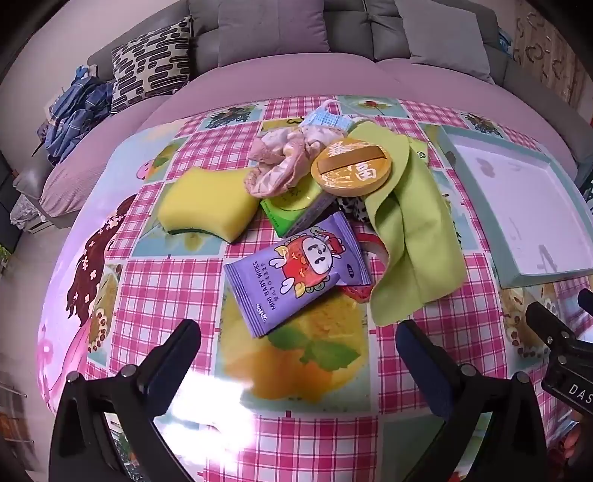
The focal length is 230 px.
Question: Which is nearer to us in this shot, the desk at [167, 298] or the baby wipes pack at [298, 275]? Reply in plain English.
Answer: The baby wipes pack, I think.

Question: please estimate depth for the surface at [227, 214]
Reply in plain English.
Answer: Maybe 0.188 m.

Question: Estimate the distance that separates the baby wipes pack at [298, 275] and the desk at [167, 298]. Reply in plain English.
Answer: That's roughly 0.125 m.

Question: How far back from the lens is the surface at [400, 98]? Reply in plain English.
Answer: Around 0.389 m.

